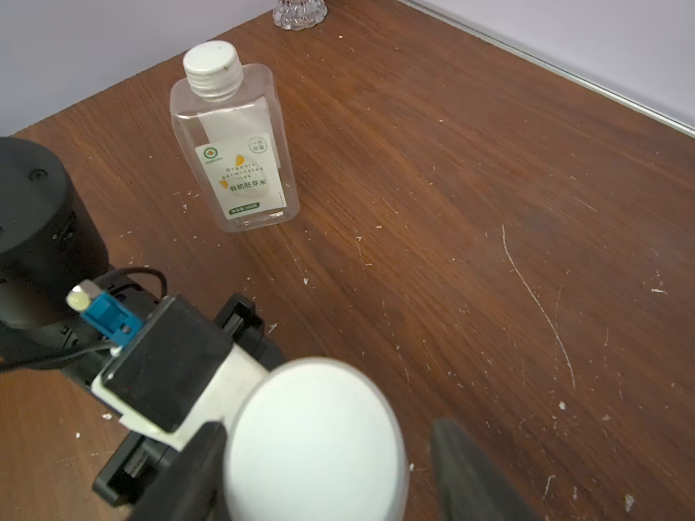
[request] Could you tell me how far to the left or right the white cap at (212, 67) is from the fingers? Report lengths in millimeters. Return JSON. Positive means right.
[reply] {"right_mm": -72}
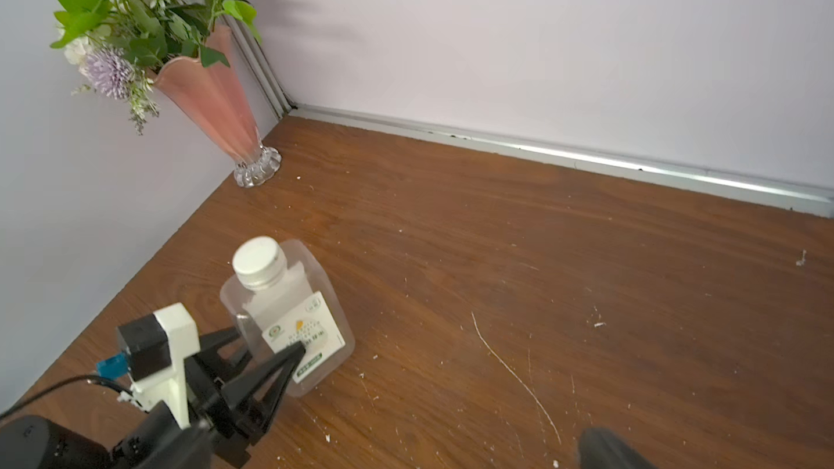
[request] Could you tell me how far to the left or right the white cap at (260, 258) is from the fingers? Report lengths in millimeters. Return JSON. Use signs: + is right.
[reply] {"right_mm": -105}
